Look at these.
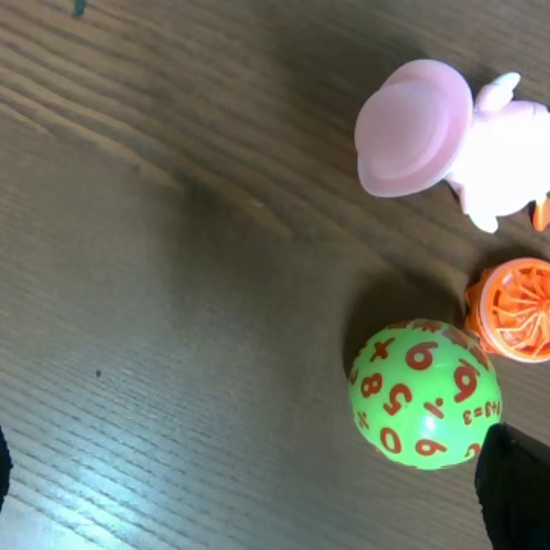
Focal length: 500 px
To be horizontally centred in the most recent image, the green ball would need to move left.
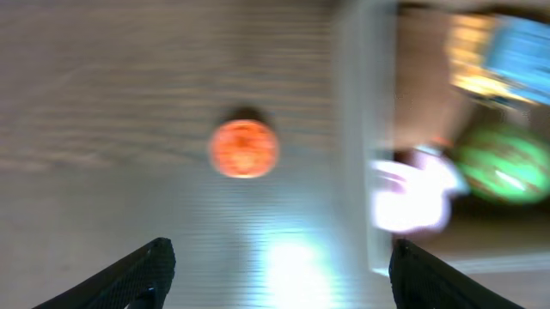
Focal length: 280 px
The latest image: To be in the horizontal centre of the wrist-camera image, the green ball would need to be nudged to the left.
